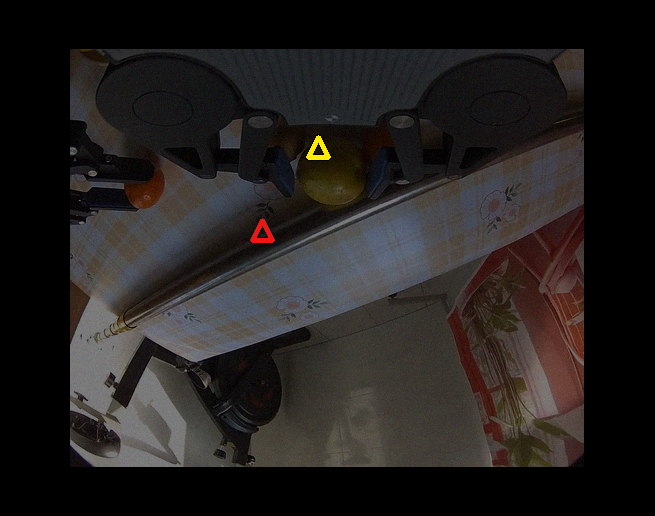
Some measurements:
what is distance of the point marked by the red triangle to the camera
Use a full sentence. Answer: From the lens, the point marked by the red triangle is about 8 inches away.
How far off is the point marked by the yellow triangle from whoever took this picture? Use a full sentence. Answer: In camera coordinates, the point marked by the yellow triangle has a depth of 5 inches.
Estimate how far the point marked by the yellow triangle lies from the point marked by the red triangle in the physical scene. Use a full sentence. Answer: Between the point marked by the red triangle and the point marked by the yellow triangle, the distance is 4 inches.
